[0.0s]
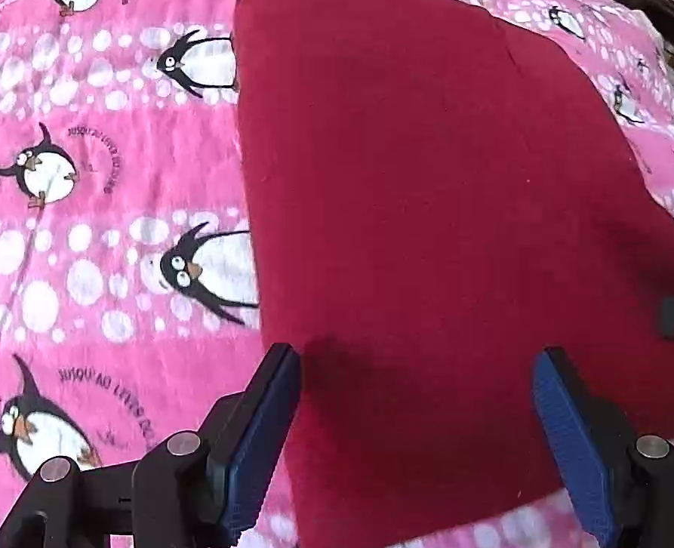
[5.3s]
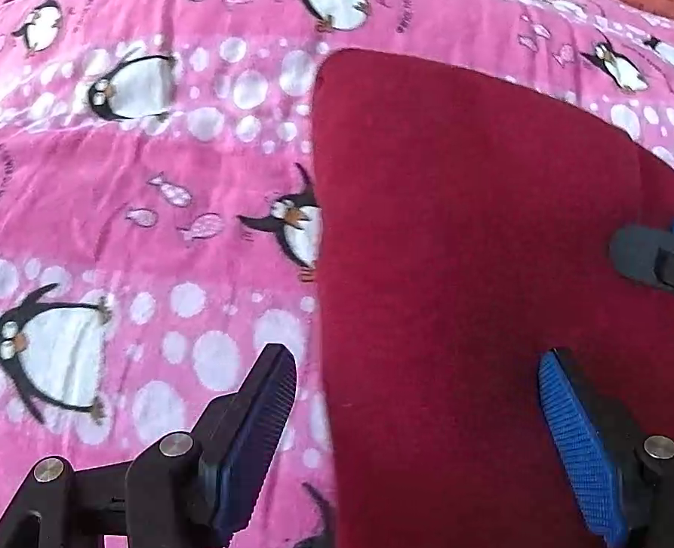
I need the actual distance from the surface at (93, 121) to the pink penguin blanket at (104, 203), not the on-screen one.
approximately 5.8cm
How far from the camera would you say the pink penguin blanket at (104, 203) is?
approximately 18.2cm
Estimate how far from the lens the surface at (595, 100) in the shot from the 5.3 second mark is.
approximately 22.8cm
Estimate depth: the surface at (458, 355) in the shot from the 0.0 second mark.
approximately 14.2cm
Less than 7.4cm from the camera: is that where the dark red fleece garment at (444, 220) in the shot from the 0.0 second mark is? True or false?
false
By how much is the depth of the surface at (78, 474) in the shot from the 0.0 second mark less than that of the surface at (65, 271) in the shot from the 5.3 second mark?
8.8cm
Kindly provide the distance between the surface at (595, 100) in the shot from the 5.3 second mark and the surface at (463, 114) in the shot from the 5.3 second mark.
approximately 13.4cm
